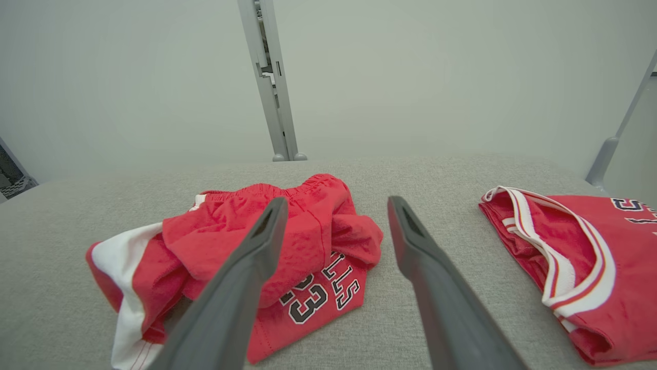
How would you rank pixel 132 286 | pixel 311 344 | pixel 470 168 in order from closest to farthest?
pixel 132 286
pixel 311 344
pixel 470 168

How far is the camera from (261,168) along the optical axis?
0.445 meters

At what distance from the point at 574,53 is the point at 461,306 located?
856 mm

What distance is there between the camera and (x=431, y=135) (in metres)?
0.724

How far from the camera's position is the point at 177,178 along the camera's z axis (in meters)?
0.438

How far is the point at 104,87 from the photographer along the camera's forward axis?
0.709m

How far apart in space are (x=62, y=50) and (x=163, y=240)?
872 mm

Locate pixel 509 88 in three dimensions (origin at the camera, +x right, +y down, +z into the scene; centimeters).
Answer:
(47.3, -24.8, 64.3)

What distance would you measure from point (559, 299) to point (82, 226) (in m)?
0.532

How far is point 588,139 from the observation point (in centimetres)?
70.4

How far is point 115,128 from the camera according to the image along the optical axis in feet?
2.556

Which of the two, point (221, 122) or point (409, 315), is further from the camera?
point (221, 122)

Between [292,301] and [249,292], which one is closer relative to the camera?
[249,292]

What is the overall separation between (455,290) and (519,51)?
768mm

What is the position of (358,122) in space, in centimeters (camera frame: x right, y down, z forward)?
(8.7, -17.3, 71.8)

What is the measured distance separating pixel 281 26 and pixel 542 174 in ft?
2.009

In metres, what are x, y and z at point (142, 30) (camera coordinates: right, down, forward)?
(-0.470, -0.392, 0.624)

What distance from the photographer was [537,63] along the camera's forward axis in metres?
0.608

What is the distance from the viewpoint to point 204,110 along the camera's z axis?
730 millimetres

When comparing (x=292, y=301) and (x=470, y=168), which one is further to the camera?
(x=470, y=168)

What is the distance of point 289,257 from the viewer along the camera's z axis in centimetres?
17.0

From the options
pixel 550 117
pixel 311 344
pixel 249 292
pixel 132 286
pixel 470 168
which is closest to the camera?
pixel 249 292

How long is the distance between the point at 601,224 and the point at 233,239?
1.092 ft
